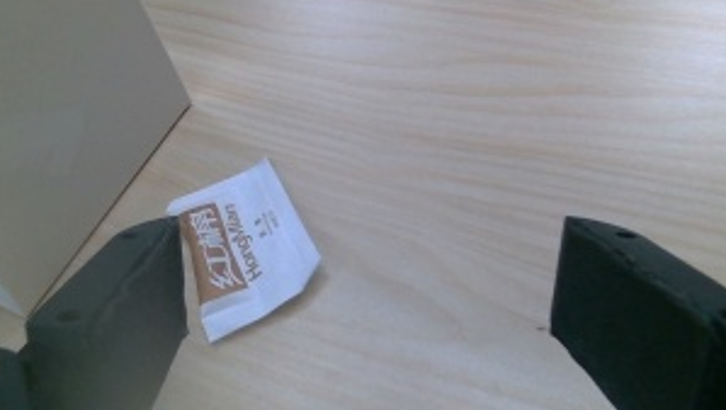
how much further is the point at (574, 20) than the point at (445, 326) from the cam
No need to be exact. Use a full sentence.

The front-to-back separation from the point at (445, 326) back to the point at (574, 20) is 80 millimeters.

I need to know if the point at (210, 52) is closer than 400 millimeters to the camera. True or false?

true

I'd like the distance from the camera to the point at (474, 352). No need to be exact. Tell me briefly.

The depth of the point at (474, 352) is 180 millimeters.

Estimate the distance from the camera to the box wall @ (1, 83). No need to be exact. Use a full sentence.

Relative to the camera, the box wall @ (1, 83) sits at a depth of 170 millimeters.

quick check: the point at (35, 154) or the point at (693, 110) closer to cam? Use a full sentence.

Of the point at (35, 154) and the point at (693, 110), nearest the camera position is the point at (35, 154).

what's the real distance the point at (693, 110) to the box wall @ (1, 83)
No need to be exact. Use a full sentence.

The 3D distance between the point at (693, 110) and the box wall @ (1, 83) comes to 263 millimeters.

